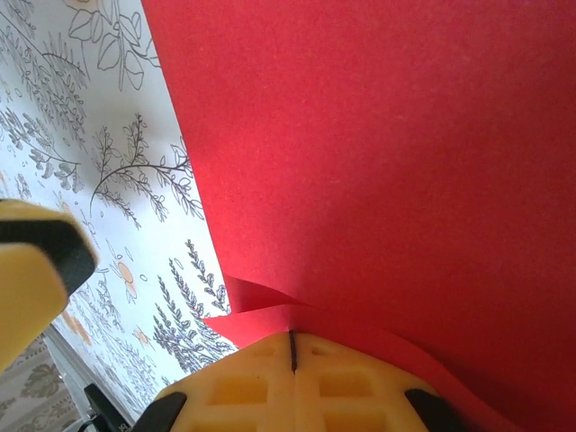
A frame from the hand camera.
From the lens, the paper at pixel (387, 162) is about 2.2 inches away.
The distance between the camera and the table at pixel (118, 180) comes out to 5.1 inches.
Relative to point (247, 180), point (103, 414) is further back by 10.8 inches.
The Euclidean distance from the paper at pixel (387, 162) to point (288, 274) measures 1.5 inches.
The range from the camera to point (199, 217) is 4.0 inches.
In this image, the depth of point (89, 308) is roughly 9.7 inches.
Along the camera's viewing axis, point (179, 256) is 4.7 inches out.
